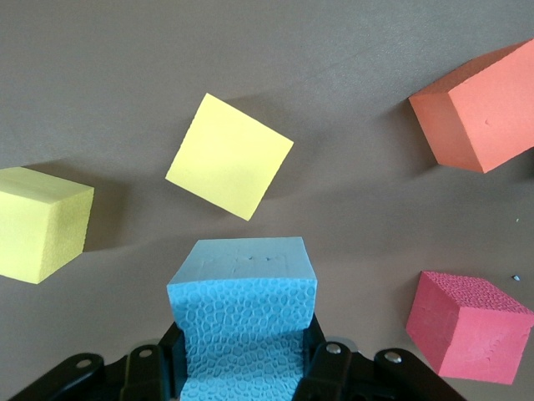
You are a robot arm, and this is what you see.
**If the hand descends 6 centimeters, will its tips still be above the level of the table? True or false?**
true

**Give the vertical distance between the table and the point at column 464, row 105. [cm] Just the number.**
5.5

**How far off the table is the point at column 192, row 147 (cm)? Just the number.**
6.0

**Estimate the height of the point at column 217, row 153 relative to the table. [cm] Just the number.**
5.9

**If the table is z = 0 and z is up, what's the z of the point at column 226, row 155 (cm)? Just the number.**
5.9

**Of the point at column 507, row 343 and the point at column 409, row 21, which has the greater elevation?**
point at column 507, row 343

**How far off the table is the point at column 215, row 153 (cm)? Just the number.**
5.9

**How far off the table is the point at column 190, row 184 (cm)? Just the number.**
5.9

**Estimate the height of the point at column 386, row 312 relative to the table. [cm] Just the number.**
0.0

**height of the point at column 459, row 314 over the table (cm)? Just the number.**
5.8

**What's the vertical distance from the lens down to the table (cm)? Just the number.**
26.5

